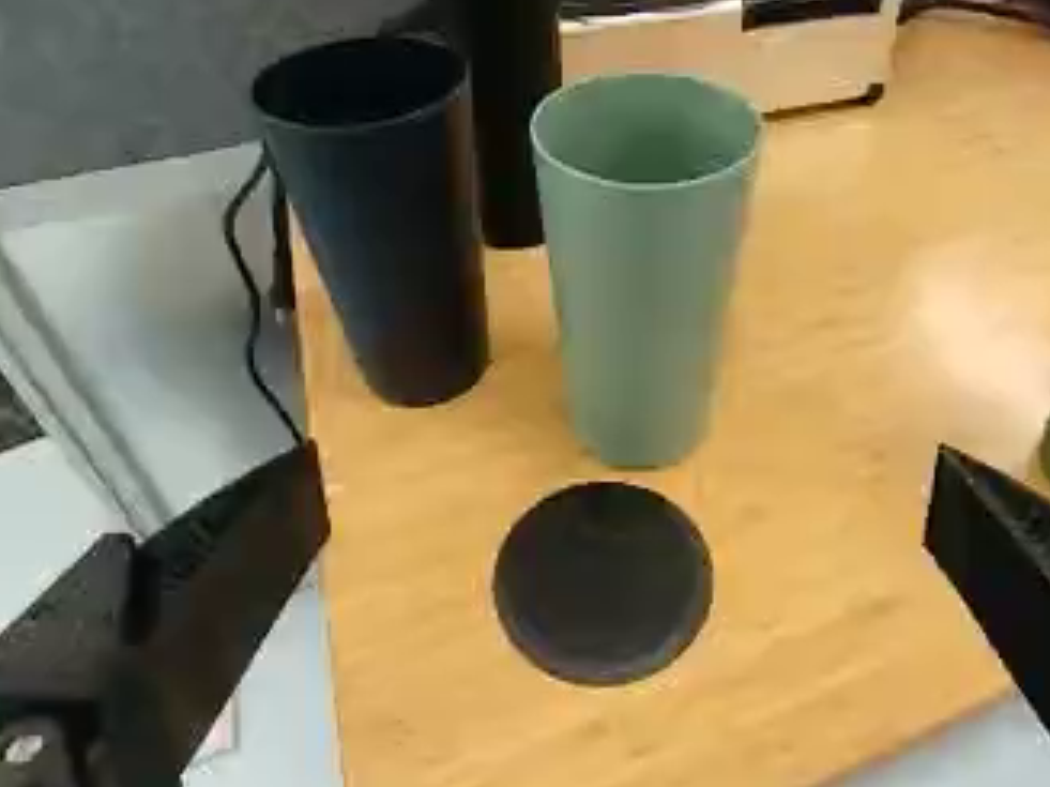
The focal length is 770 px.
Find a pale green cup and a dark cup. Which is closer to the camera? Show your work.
Pale green cup: pixel (647, 155), depth: about 34.3 cm
Dark cup: pixel (412, 178), depth: about 30.8 cm
Compare the depths: 30.8 < 34.3
Closer: dark cup
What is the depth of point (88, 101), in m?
0.64
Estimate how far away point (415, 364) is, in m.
0.38
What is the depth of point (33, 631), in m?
0.11
